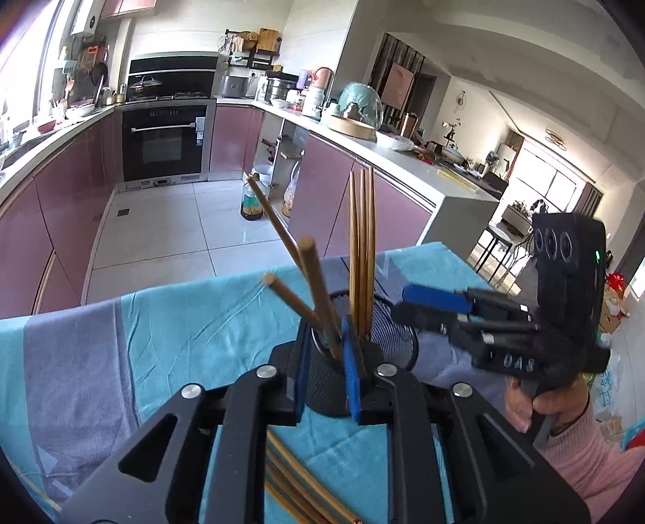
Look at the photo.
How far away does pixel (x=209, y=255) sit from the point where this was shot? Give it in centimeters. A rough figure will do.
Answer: about 137 centimeters
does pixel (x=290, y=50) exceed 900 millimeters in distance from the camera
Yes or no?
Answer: yes
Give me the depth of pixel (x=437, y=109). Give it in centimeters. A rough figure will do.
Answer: about 356 centimeters
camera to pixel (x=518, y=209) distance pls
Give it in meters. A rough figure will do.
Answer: about 3.64 meters
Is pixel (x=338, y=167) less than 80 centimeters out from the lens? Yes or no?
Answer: no
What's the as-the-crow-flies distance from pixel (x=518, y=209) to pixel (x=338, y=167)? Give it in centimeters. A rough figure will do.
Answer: about 454 centimeters
